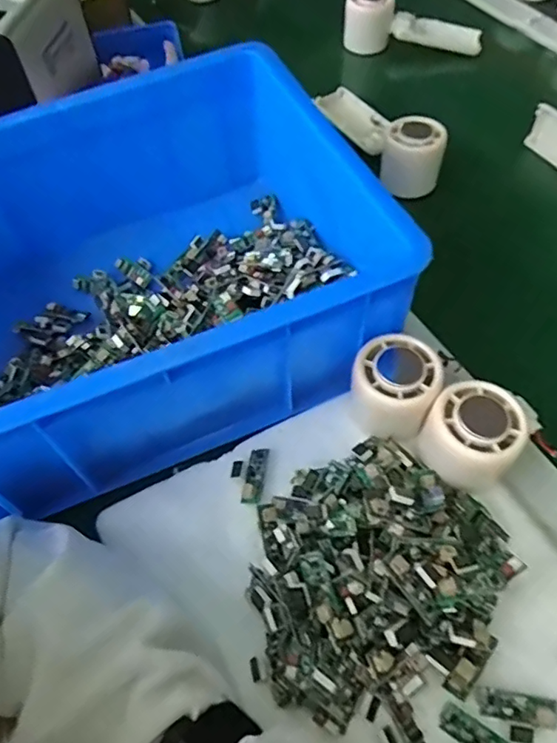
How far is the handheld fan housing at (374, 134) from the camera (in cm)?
56.8
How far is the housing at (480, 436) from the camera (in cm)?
35.4
